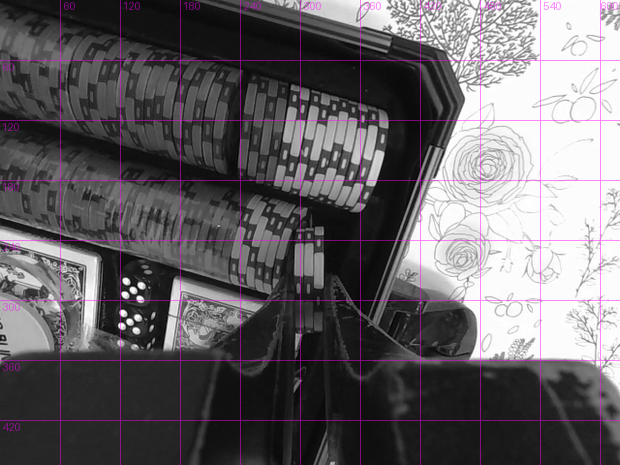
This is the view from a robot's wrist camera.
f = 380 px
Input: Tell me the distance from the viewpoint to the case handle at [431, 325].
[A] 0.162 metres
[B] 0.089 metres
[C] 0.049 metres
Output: [A]
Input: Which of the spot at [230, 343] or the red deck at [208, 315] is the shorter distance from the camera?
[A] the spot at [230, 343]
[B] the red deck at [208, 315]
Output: [A]
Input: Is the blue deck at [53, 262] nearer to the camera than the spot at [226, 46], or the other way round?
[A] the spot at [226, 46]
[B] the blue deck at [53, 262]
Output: [A]
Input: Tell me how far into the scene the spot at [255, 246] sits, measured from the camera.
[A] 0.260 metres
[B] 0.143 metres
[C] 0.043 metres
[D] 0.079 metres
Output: [B]
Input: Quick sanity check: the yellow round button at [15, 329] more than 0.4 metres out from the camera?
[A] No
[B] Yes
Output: [A]
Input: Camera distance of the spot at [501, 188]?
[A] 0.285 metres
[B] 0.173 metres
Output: [B]
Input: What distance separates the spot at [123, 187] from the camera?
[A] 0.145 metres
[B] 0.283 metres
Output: [A]
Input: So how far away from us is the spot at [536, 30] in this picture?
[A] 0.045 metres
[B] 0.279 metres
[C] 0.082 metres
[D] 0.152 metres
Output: [D]
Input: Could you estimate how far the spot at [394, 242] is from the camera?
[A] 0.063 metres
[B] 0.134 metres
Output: [B]
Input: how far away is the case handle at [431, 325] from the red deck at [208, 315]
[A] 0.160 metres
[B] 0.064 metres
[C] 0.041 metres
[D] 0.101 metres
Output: [D]
